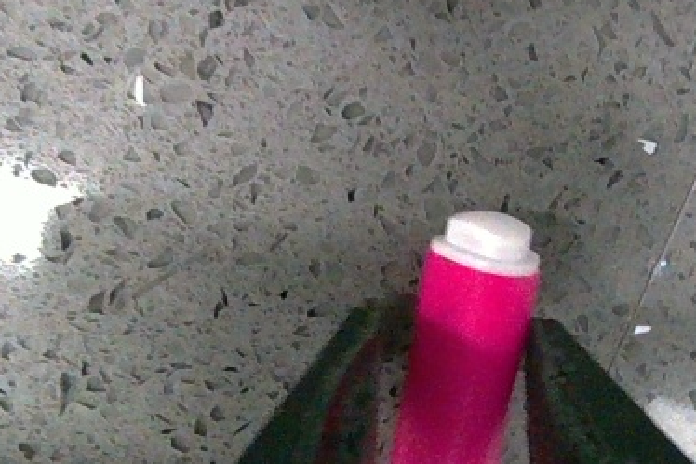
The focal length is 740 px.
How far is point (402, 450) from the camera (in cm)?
9.8
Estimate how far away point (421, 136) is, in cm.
10.5
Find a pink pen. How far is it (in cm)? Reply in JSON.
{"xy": [477, 295], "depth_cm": 9.1}
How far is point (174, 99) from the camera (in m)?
0.094
